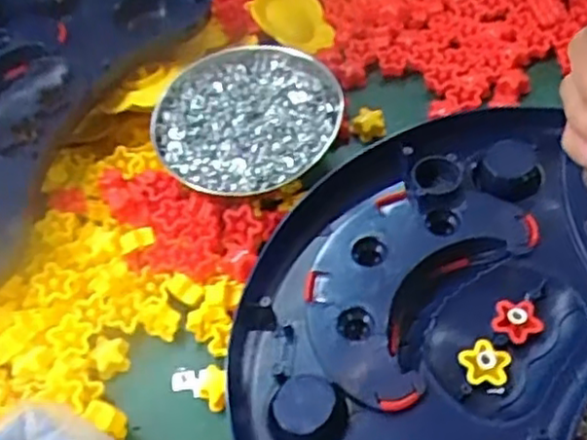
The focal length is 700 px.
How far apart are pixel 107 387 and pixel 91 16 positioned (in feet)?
0.976

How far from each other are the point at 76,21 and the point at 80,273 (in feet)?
0.704

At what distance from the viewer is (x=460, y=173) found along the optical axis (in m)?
0.453

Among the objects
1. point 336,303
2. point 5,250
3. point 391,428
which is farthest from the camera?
point 5,250

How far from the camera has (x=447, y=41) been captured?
0.578 meters

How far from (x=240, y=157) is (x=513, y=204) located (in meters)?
0.177

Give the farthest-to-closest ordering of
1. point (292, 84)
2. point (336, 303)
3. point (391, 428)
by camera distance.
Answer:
1. point (292, 84)
2. point (336, 303)
3. point (391, 428)

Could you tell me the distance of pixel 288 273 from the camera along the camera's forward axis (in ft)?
1.380

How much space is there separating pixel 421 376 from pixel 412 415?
2.3 centimetres

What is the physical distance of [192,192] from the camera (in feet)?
1.487

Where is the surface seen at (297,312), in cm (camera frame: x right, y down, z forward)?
(0.2, 5.4, 40.8)

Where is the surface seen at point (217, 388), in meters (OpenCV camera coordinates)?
(-0.044, 0.098, 0.402)

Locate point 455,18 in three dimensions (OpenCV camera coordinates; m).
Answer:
(0.138, -0.172, 0.601)

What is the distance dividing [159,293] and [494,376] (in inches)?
8.17

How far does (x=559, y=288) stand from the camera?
40.5cm

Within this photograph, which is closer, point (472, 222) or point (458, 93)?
point (472, 222)

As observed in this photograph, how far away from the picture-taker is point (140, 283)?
0.443m

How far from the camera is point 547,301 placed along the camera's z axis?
40.6cm

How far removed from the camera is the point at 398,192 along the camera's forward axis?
17.70 inches

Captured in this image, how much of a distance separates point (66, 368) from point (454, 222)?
9.87 inches

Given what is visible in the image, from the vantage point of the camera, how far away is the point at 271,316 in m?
0.398

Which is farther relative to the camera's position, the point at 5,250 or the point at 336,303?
the point at 5,250

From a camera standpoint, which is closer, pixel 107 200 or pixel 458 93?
pixel 107 200
